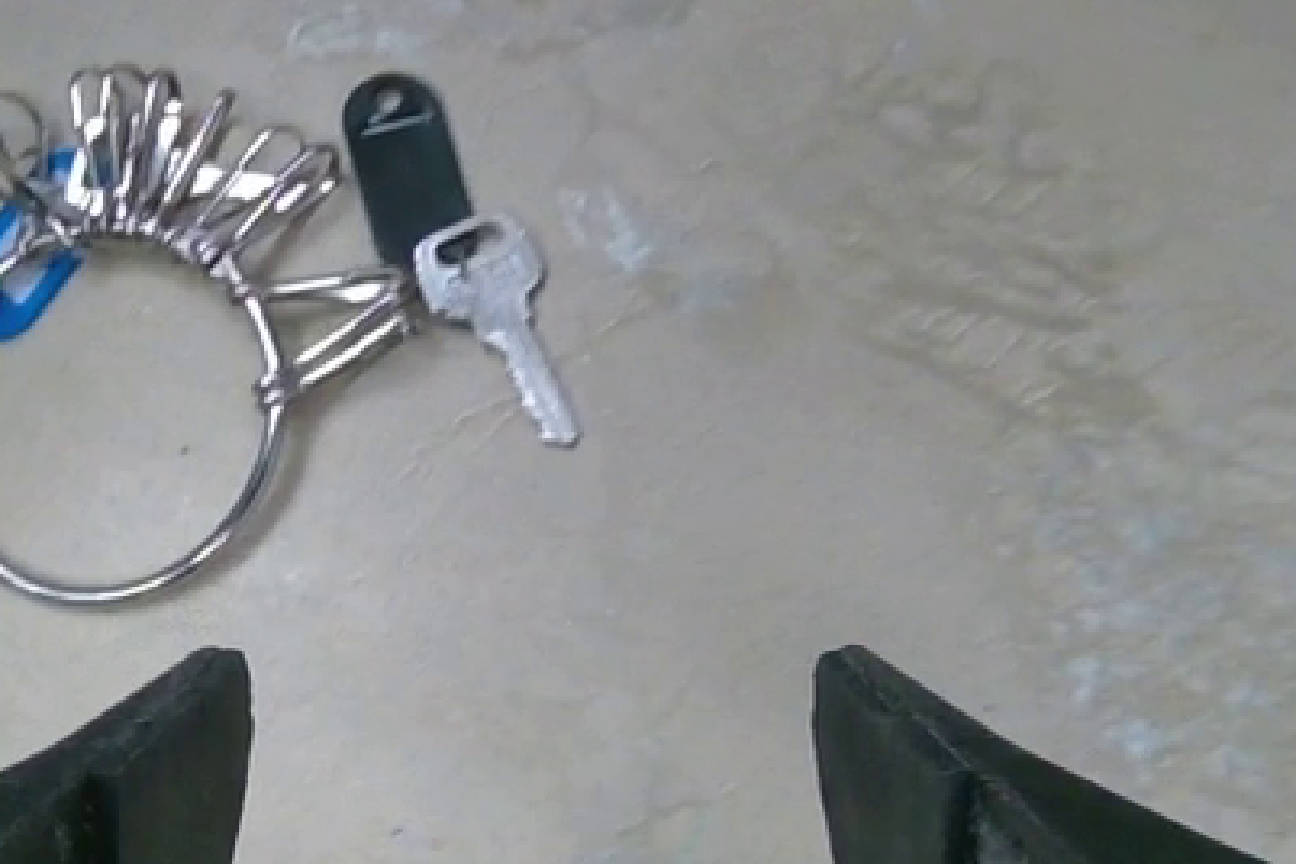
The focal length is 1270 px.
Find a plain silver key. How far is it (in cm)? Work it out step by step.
Position in the image: (478, 265)
Edges: (454, 223), (567, 448)
Size in the image = √((567 - 454)² + (448 - 223)²) = 252 px
Real size ≈ 5.4 cm
Depth = focal length × real size / size in the image = 1270 × 5.4 / 252 = 27.2 cm
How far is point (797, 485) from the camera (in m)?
0.254
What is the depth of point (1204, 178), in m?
0.256
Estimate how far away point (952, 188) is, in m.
0.262
